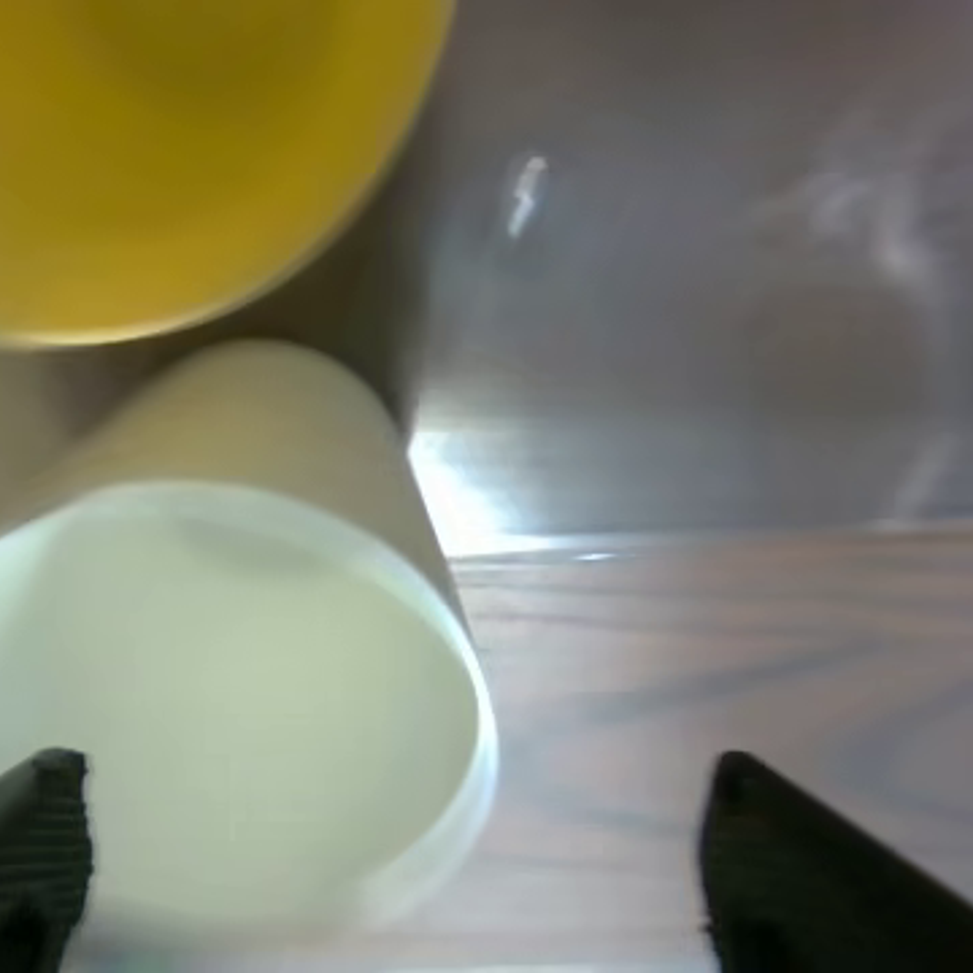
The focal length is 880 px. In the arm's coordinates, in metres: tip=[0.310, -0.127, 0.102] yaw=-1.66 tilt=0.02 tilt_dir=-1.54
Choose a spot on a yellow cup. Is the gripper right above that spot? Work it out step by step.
Yellow cup: at (179, 144)
Spot straight below the gripper: (373, 444)
Offset right in the image ≈ -0.036 m
Offset up in the image ≈ 0.058 m
Image right, in the arm's axes = (cos(yaw), sin(yaw)) = (cos(-1.66), sin(-1.66)) = (-0.089, -0.996)
Image up, in the arm's axes = (-sin(yaw), cos(yaw)) = (0.996, -0.089)
Move = offset right * image right + offset up * image up = -0.036 * (-0.089, -0.996) + 0.058 * (0.996, -0.089) = (0.061, 0.031) m
Target = tip + move = (0.310, -0.127) + (0.061, 0.031) = (0.371, -0.096) m
Distance to move = sqrt(0.061^2 + 0.031^2) = 0.068 m
Lined up (within 0.02 m)? 0.068 >= 0.02, so no
